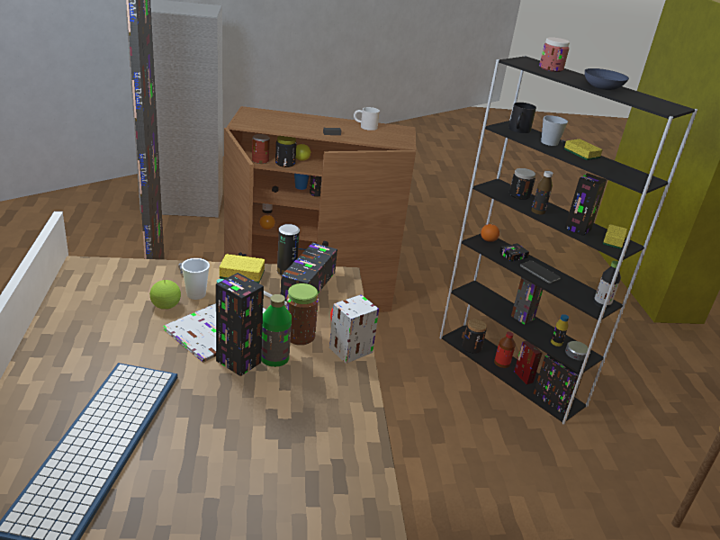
In this picture, how far from the camera is pixel (283, 238)?

Depth: 1.72 m.

how far the box at (310, 268) from pixel (130, 397)

About 0.55 m apart.

Could you estimate how far the bottle at (276, 333) is from the camera?

Close to 1.42 m.

